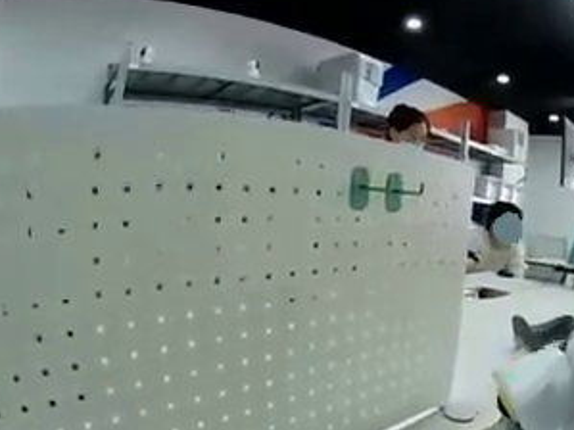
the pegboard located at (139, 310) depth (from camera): 30.2 cm
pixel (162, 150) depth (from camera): 30.8 cm
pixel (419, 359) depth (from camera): 49.2 cm
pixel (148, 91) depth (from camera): 243.5 cm
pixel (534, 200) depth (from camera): 474.2 cm
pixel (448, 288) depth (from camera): 51.6 cm
